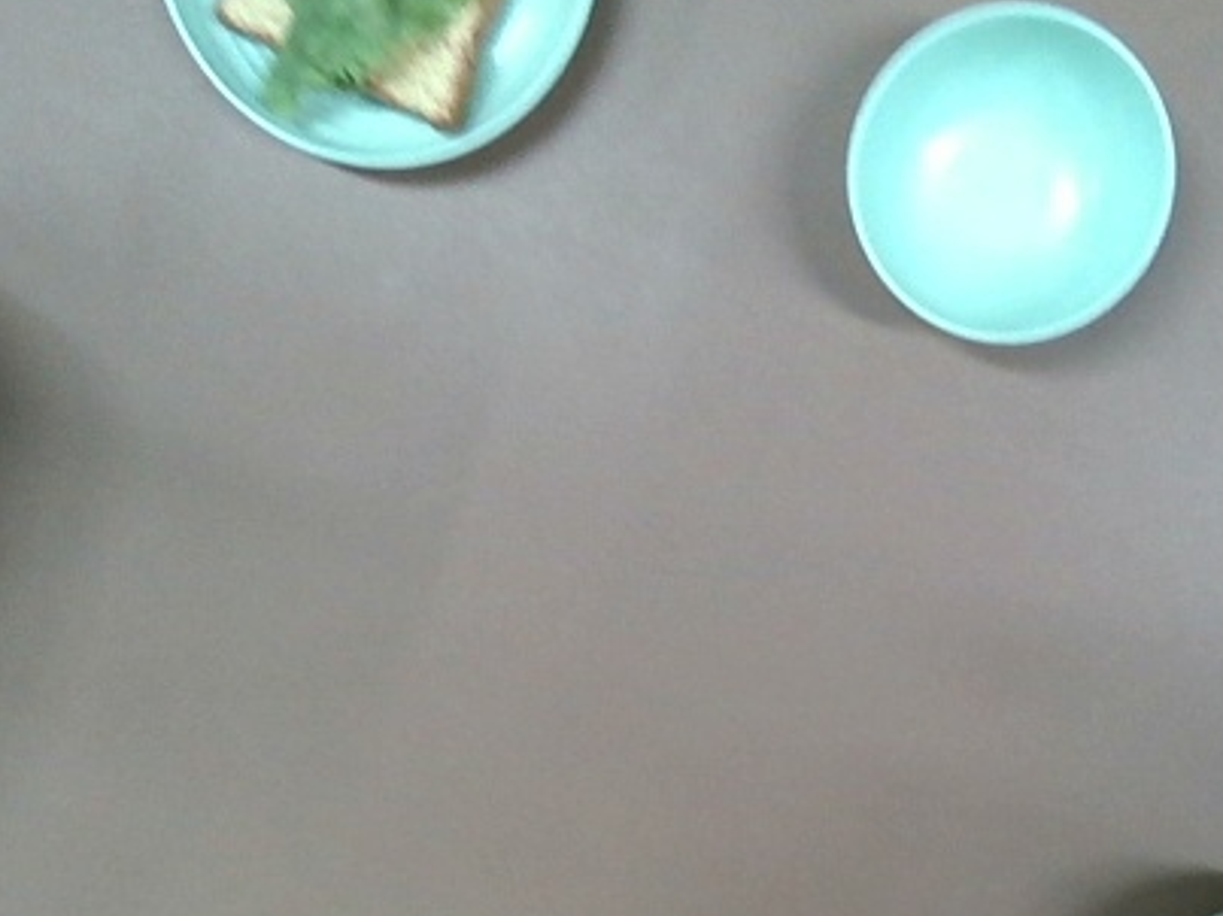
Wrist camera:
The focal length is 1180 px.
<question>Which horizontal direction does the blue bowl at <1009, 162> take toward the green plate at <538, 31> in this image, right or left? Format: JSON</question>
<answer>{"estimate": "left"}</answer>
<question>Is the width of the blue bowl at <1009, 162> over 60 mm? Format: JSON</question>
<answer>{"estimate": true}</answer>
